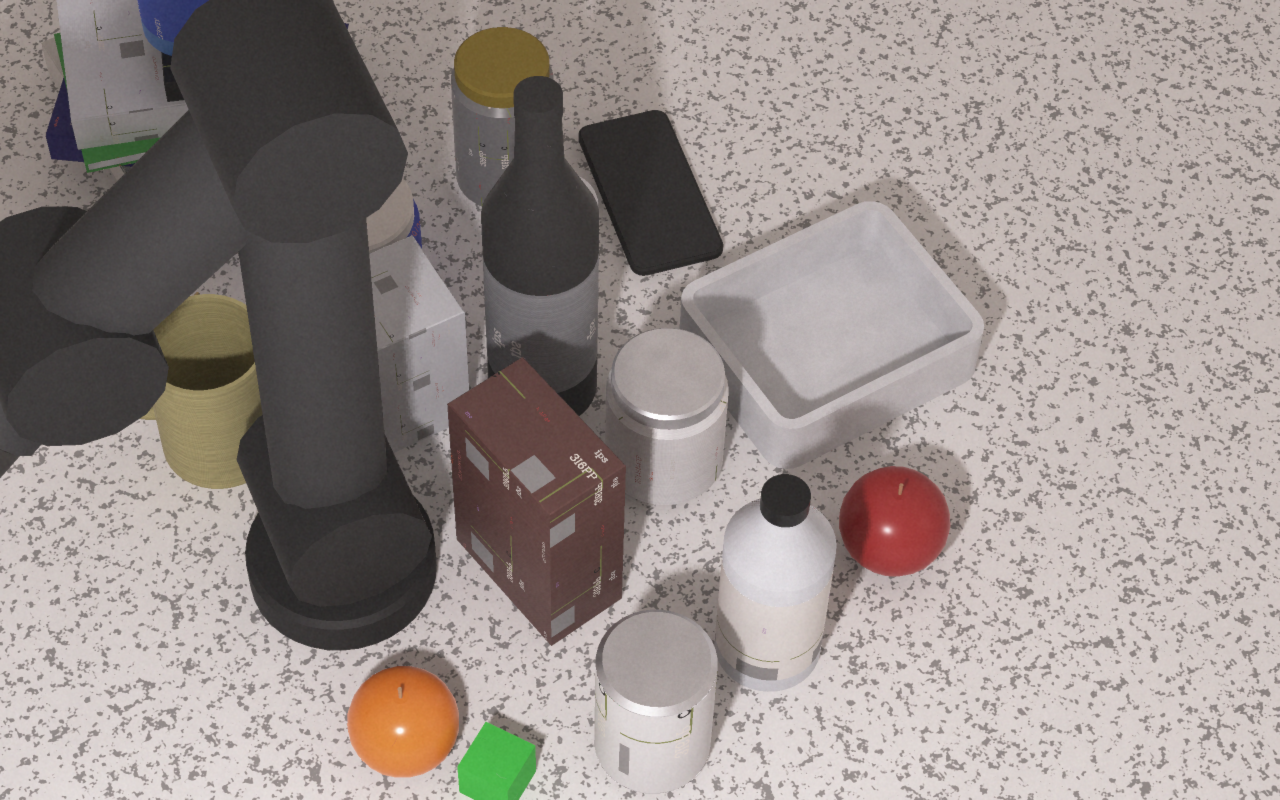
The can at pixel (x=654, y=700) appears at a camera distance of one hundred fifty-four centimetres.
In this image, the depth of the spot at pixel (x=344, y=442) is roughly one hundred fifty-four centimetres.
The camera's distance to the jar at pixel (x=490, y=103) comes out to one hundred eighty centimetres.
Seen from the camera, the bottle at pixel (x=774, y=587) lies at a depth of one hundred fifty-seven centimetres.
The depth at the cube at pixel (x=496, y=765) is one hundred sixty centimetres.
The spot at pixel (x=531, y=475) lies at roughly one hundred fifty-seven centimetres from the camera.
